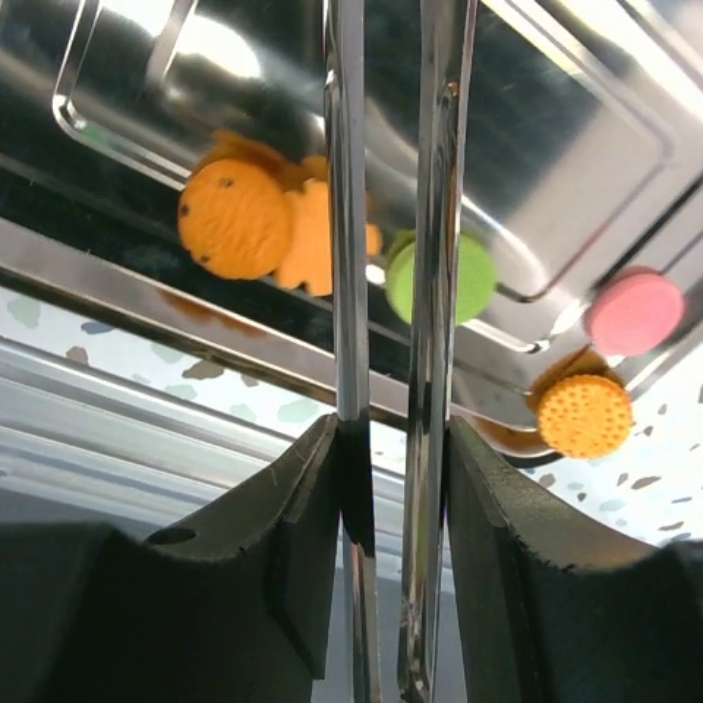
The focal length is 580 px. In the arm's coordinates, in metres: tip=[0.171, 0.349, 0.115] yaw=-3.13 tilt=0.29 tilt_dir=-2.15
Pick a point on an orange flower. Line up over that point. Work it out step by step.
Orange flower: pixel (314, 235)
Spot straight below the gripper: (353, 252)
Gap right in the image: about -0.015 m
Gap up in the image: about 0.016 m
Image right, in the arm's axes = (cos(yaw), sin(yaw)) = (cos(-3.13), sin(-3.13)) = (-1.000, -0.012)
Image up, in the arm's axes = (-sin(yaw), cos(yaw)) = (0.012, -1.000)
Move = gap right * image right + gap up * image up = -0.015 * (-1.000, -0.012) + 0.016 * (0.012, -1.000) = (0.015, -0.016) m
Goal = tip + move = (0.171, 0.349) + (0.015, -0.016) = (0.186, 0.333) m
Length of the move = sqrt(0.015^2 + (-0.016)^2) = 0.022 m
Already lined up (within 0.02 m)? 0.022 >= 0.02, so no
